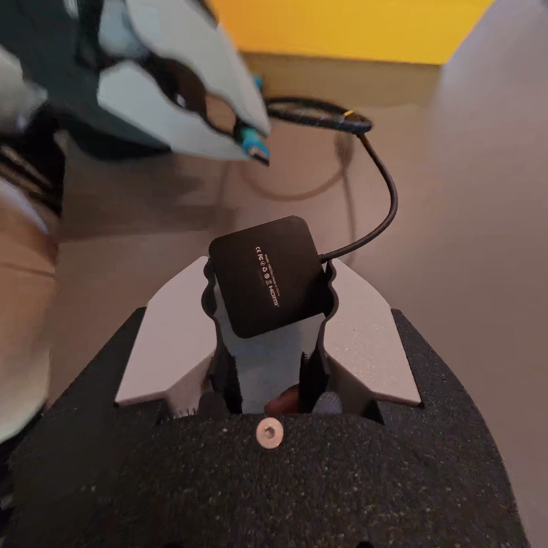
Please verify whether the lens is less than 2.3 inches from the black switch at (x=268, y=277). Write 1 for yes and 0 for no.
0

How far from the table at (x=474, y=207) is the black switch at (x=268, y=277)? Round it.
8 inches.

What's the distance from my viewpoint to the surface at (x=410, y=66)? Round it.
10 inches.

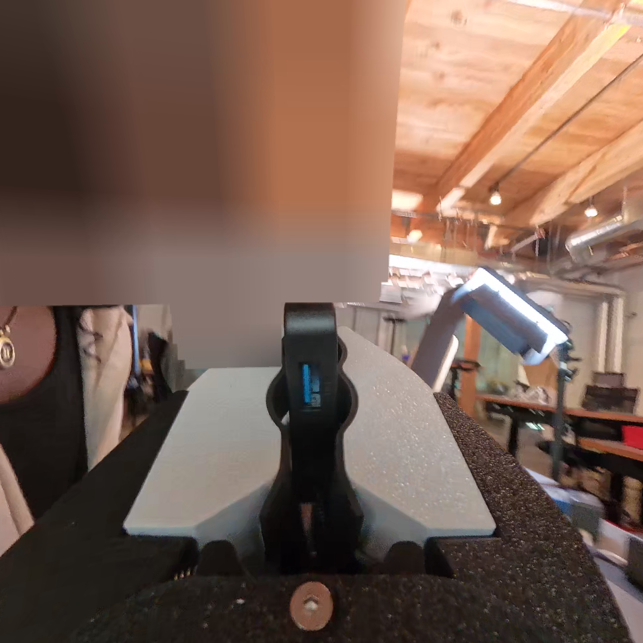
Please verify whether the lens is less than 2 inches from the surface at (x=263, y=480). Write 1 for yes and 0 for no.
0

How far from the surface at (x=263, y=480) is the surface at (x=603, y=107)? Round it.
177 inches.

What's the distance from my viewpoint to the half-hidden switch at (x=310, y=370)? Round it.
4 inches.

